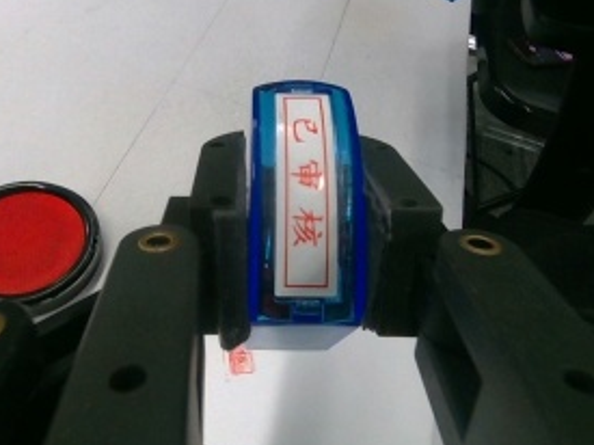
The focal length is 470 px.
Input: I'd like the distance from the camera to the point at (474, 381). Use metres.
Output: ~0.076 metres
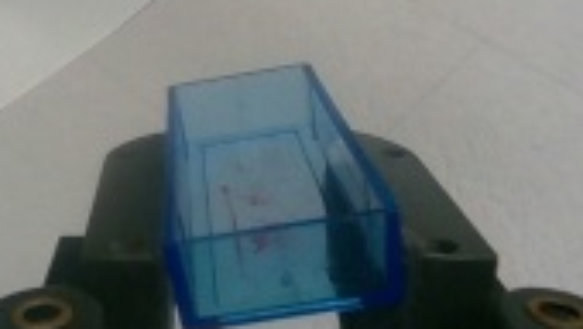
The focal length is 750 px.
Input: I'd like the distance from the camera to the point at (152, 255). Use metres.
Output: ~0.077 metres
